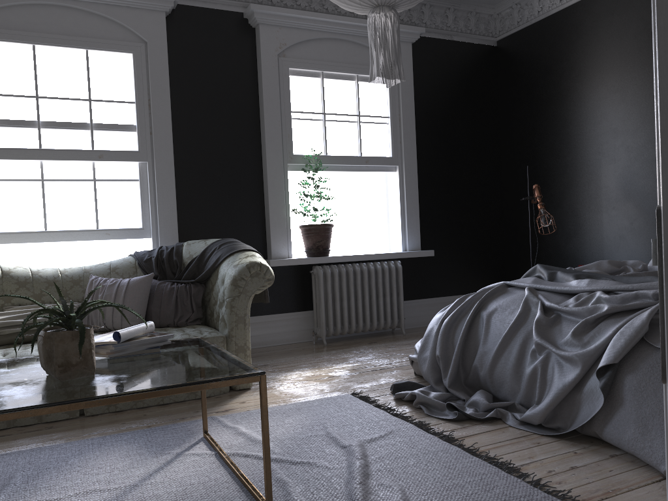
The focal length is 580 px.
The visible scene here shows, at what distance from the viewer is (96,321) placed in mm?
4426

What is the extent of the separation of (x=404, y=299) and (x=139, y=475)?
14.8 ft

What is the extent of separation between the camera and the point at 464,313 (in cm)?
397

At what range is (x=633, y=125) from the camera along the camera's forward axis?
5746 millimetres

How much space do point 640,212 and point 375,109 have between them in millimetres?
2961

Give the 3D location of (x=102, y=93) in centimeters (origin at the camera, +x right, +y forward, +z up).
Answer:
(-212, 530, 154)

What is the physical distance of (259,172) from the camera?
6.04 meters

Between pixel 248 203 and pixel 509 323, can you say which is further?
pixel 248 203

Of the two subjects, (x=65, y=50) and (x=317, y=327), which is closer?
(x=65, y=50)

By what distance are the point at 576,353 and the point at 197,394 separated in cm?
251

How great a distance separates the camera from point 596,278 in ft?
12.3

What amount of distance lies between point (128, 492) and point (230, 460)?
0.48 metres

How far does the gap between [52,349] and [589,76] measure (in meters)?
5.95

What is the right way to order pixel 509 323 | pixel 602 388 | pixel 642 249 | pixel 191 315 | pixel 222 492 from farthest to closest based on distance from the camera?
pixel 642 249 → pixel 191 315 → pixel 509 323 → pixel 602 388 → pixel 222 492

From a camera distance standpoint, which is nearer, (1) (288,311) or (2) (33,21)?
(2) (33,21)

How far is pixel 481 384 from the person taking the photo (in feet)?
11.9

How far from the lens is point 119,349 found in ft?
8.56

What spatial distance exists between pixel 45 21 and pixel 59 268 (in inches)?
86.8

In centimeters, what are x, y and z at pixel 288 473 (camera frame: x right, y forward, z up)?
(-21, 264, -97)

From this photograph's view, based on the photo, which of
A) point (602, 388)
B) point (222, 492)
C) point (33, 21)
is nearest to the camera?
point (222, 492)

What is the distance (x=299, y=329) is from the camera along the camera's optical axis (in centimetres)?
622

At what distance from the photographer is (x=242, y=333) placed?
4243 millimetres

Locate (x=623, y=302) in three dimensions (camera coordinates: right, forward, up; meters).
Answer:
(1.53, 3.05, -0.21)
